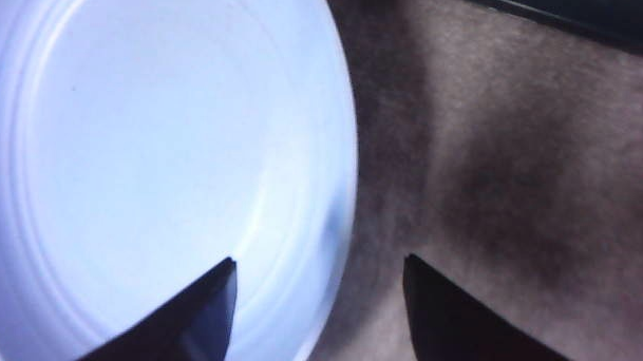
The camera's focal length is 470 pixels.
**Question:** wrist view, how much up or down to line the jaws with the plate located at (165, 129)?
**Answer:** 1.7 centimetres up

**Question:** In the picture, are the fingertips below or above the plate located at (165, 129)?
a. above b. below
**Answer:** b.

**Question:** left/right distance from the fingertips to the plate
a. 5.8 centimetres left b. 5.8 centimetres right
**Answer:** a.

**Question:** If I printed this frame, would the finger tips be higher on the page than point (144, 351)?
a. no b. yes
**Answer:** b.

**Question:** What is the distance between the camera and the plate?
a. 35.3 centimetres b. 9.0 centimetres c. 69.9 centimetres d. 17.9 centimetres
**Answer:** d.

